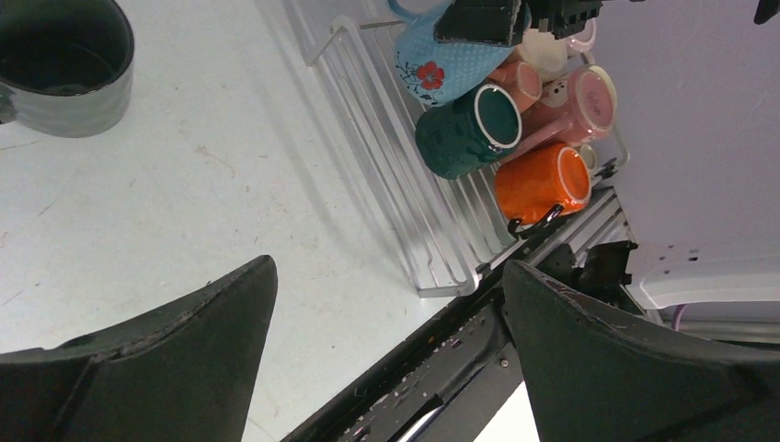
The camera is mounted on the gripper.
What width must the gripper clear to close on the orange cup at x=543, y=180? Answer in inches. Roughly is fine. 4 inches.
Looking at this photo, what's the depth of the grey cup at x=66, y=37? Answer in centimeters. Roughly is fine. 30 centimeters.
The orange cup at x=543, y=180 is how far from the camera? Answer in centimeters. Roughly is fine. 45 centimeters.
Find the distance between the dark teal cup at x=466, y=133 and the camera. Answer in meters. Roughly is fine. 0.39 meters.
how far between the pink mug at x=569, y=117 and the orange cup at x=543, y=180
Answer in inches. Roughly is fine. 3 inches.
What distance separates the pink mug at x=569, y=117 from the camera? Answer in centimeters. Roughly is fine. 45 centimeters.
